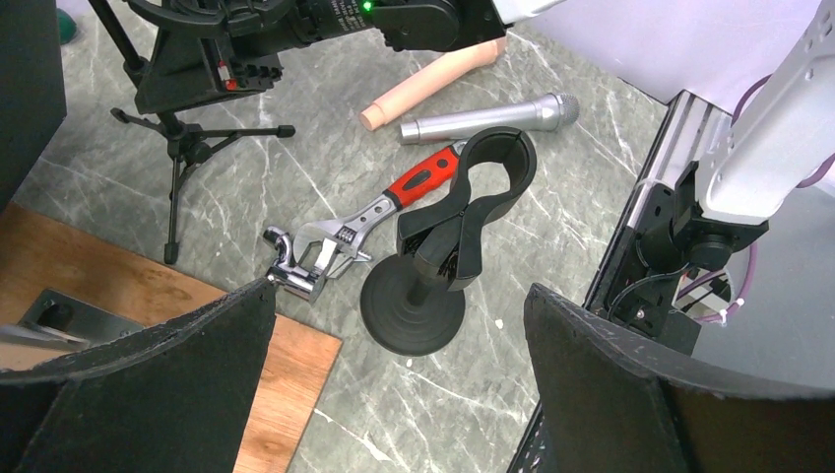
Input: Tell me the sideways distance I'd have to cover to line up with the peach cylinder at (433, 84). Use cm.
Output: 2.4 centimeters right
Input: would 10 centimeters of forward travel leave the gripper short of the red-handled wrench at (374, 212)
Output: yep
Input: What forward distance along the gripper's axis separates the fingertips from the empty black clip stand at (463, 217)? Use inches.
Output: approximately 3.0 inches
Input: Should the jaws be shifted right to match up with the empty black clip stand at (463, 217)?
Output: yep
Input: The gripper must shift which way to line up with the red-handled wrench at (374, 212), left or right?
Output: left
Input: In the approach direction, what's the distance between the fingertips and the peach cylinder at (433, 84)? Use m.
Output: approximately 0.413 meters
